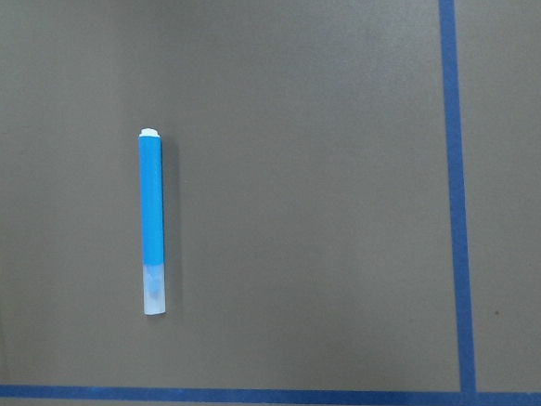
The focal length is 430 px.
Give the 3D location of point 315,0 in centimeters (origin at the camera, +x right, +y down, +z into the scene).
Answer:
(3.2, -14.6, 31.1)

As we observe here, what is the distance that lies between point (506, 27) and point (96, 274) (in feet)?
1.124

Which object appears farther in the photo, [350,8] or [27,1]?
[27,1]

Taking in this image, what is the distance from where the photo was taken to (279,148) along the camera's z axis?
1.019 feet

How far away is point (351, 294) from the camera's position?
0.300 m

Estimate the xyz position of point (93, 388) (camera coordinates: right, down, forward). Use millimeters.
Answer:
(-136, 142, 325)

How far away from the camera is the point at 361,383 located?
0.975 feet

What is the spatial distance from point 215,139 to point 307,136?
0.068m

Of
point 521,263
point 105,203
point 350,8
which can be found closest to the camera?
point 521,263

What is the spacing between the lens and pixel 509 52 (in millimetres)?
290

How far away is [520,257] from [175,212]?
0.241 metres

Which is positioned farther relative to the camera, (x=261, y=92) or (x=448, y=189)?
(x=261, y=92)

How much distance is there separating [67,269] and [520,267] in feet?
1.074

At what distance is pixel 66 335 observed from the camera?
33.0cm

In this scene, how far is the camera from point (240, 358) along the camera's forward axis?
310 millimetres

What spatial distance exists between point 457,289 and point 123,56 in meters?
0.298

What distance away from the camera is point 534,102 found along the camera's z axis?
28.7 centimetres

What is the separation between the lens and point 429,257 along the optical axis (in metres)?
0.293

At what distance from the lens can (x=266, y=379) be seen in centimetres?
30.7

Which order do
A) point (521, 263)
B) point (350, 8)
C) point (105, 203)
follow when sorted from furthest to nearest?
point (105, 203)
point (350, 8)
point (521, 263)

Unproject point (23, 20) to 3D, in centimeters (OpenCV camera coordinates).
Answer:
(-20.0, -14.8, 34.5)

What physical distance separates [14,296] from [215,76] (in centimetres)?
23.5

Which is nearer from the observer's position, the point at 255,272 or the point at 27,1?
the point at 255,272
